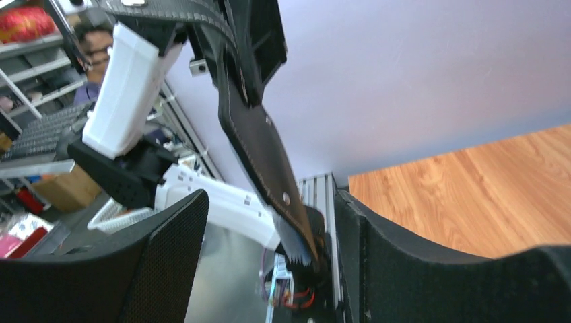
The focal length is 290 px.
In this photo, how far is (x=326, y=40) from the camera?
1.945ft

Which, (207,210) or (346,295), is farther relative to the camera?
(346,295)

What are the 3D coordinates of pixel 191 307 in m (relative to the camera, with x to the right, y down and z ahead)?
(-0.178, 0.288, 0.562)

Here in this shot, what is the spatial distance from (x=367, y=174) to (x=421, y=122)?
0.561 feet

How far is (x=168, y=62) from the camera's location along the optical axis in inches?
12.80

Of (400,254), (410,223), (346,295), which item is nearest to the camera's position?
(400,254)

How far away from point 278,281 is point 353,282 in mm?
467

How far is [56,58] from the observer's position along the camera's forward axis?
12.379ft

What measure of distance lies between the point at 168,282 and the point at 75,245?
3403 millimetres

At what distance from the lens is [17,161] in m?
0.592

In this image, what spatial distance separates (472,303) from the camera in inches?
1.81

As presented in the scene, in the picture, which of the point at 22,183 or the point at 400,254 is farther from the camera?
the point at 22,183

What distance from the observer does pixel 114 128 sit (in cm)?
36.2

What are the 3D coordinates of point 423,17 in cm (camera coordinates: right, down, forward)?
(27.1, -27.4, 55.1)

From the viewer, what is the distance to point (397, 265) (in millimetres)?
67

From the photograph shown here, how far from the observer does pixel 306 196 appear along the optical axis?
72.6 centimetres

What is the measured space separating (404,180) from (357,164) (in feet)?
0.430

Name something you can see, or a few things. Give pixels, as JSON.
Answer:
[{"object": "holder", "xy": [259, 145]}]
